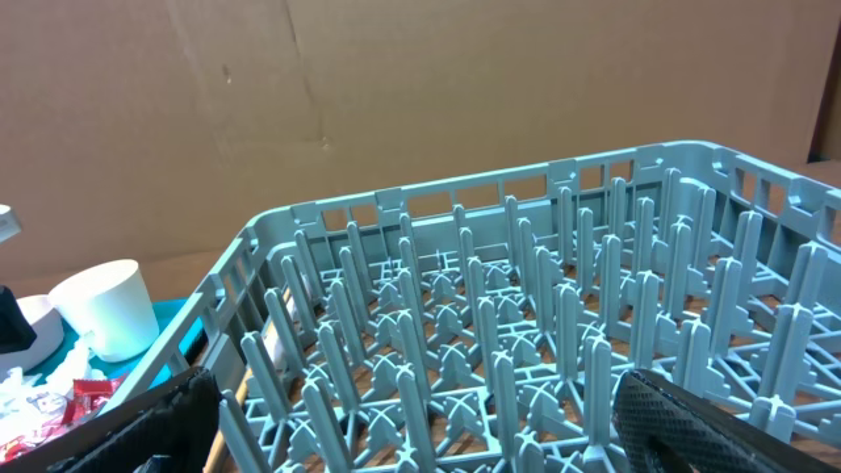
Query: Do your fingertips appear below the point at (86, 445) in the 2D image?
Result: no
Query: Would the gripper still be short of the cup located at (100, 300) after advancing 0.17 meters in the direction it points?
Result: yes
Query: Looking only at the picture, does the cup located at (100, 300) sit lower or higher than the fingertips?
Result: higher
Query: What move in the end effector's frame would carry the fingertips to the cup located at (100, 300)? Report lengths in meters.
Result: 0.290 meters to the left, 0.143 meters down and 0.251 meters forward
